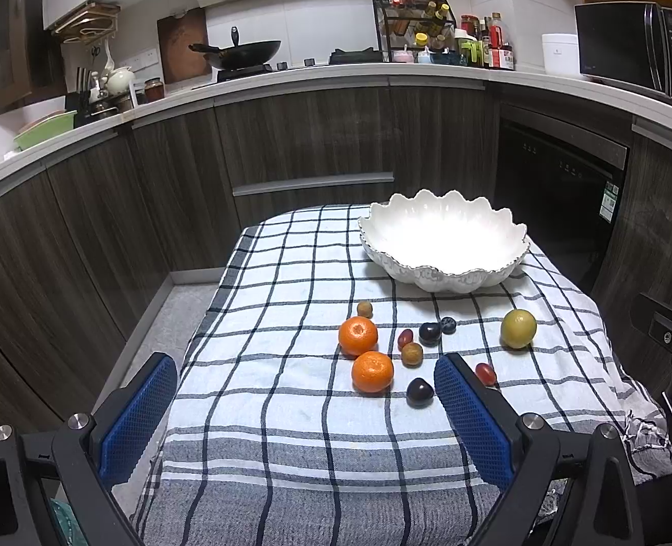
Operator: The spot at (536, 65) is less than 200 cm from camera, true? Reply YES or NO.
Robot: YES
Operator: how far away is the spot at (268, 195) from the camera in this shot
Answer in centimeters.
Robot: 110.5
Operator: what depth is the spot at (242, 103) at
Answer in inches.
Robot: 35.6
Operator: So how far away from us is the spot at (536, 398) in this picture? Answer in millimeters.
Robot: 276
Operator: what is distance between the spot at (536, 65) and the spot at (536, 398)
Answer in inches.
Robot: 47.9
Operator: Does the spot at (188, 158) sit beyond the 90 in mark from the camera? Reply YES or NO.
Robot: NO
